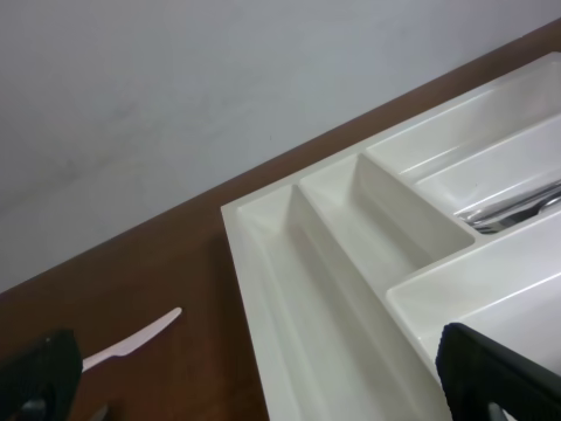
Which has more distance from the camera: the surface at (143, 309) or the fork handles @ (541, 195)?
the surface at (143, 309)
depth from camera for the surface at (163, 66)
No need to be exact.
54 cm
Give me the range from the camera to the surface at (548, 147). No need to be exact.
37 cm
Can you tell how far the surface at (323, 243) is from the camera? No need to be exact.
38 cm
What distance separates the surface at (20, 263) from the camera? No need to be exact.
59 cm
